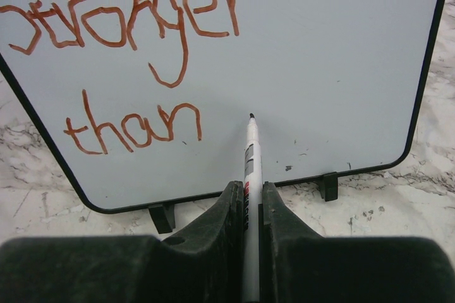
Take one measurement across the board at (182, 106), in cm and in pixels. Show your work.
Actual size ≈ 30.6 cm
Edges: (23, 106), (418, 106)
Size in the image = 418 - 23 = 395 px
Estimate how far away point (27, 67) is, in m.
0.178
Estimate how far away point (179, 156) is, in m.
0.231
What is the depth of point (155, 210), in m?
0.240
